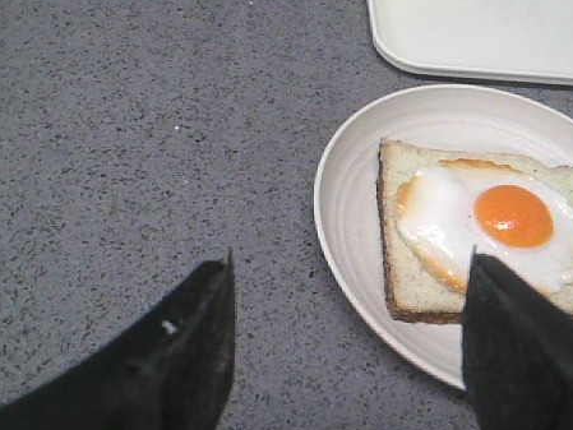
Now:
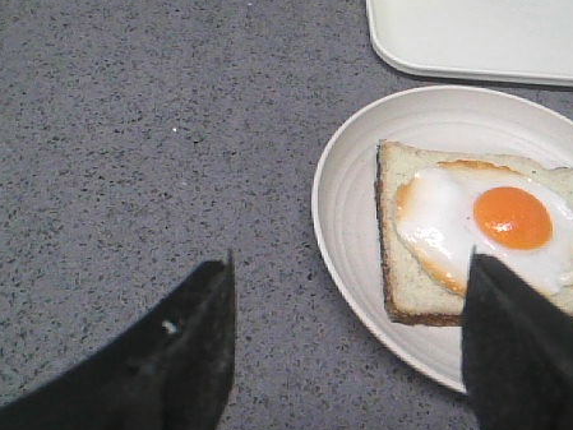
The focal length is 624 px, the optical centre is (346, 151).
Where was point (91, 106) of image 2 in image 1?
[93, 104]
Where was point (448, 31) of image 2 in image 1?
[449, 30]
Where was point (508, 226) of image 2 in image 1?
[509, 224]
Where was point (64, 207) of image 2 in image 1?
[66, 205]
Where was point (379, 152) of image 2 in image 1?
[381, 150]
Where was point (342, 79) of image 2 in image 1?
[344, 78]
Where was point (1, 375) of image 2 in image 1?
[4, 372]
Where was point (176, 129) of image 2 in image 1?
[178, 127]
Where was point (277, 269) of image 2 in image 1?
[279, 267]
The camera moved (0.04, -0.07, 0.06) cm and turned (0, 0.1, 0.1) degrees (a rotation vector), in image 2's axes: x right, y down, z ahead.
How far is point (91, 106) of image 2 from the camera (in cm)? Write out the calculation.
Same point in image 1: (93, 104)
Lens distortion: small
Without the rotation = (93, 104) rotated by (0, -0.1, -0.1) degrees = (92, 104)
Parallax in y = 104 - 106 = -2 px, too small to triangulate
Depth by eye ≈ 36.5 cm
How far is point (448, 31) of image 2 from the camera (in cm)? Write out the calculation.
Same point in image 1: (449, 30)
Lens distortion: small
Without the rotation = (449, 30) rotated by (0, -0.1, -0.1) degrees = (448, 30)
Parallax in y = 30 - 31 = -1 px, too small to triangulate
Depth by eye ≈ 47.1 cm
